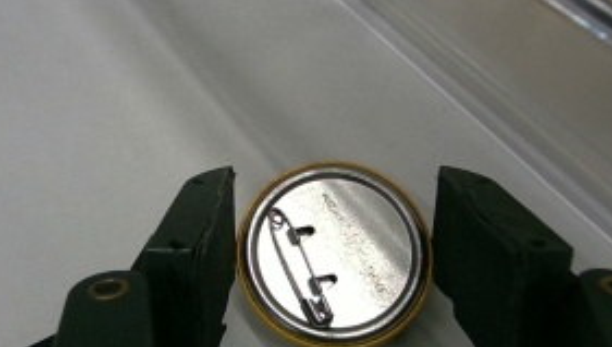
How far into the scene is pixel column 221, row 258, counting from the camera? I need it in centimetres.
It's 8.4 centimetres away.
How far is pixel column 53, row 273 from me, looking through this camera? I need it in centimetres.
About 11.5 centimetres from the camera.
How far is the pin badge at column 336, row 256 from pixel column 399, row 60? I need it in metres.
About 0.080 metres, straight-line.
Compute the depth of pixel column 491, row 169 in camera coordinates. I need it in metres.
Looks like 0.129 metres.
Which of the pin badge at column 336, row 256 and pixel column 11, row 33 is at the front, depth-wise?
I'd say the pin badge at column 336, row 256.
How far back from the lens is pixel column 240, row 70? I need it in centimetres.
Its depth is about 14.4 centimetres.
